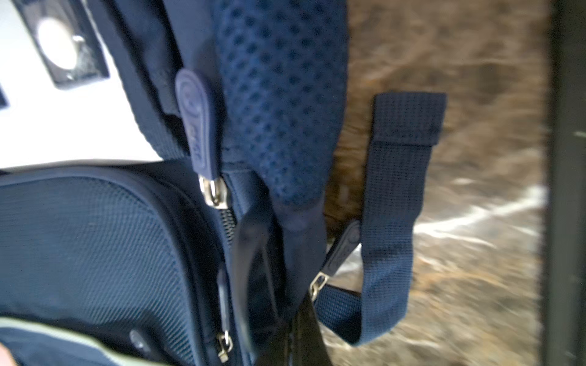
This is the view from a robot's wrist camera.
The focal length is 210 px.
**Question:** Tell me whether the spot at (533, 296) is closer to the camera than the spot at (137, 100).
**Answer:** Nope.

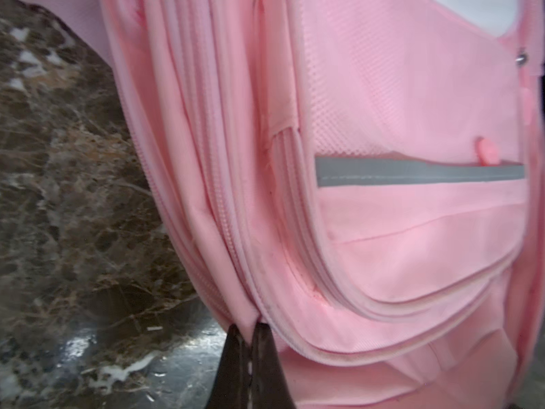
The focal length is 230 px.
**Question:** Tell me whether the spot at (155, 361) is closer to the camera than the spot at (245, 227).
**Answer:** Nope.

